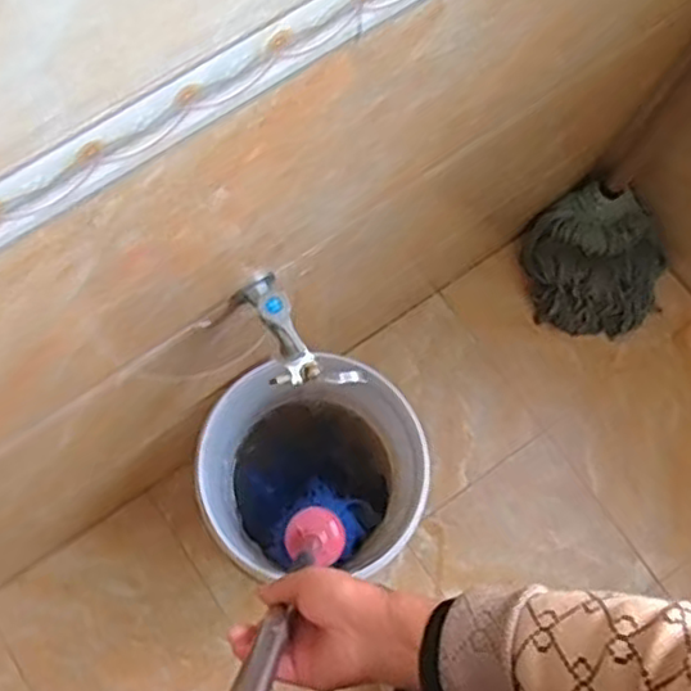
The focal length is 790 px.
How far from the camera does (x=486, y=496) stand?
4.236ft

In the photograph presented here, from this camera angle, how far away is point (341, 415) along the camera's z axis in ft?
4.000

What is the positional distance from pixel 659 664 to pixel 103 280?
16.27 inches

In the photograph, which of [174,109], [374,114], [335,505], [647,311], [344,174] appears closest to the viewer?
[174,109]

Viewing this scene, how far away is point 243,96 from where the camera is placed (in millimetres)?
466

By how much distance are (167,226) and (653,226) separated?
0.992 m

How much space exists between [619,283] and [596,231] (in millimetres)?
94

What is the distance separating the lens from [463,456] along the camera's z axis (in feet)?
4.251

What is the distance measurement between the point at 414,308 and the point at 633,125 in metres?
0.448

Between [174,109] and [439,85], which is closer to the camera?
[174,109]

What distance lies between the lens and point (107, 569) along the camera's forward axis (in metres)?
1.219

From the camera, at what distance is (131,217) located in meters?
0.504

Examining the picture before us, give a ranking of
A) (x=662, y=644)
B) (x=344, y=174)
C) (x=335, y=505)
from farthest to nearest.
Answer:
(x=335, y=505) > (x=344, y=174) > (x=662, y=644)

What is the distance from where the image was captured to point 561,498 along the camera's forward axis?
4.299 feet

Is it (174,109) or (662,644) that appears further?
(174,109)

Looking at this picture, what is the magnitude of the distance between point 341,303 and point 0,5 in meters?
0.837

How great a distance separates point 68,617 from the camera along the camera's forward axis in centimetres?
120.1

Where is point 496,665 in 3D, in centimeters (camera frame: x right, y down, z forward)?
(8.4, 17.8, 44.4)

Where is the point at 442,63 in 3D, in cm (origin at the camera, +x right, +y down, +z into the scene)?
(7.4, -21.6, 60.3)

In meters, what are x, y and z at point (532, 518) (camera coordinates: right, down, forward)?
(0.304, 0.281, 1.298)

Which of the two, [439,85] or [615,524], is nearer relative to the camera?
[439,85]

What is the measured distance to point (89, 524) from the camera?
47.51 inches

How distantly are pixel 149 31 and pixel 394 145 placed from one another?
1.136ft
